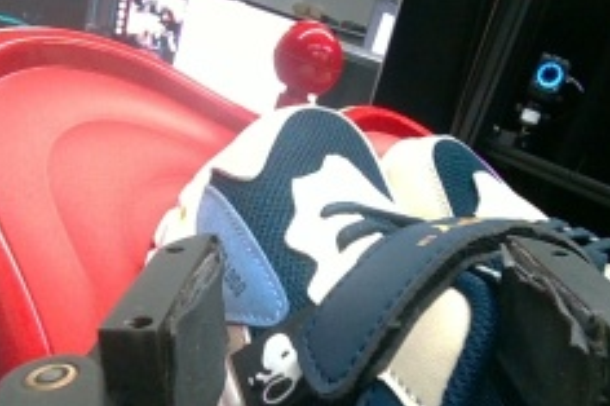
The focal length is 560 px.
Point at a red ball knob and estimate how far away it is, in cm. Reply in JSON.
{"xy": [306, 55], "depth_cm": 25.2}
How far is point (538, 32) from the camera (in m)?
1.298
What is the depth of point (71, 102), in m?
0.202
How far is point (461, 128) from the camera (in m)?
1.373
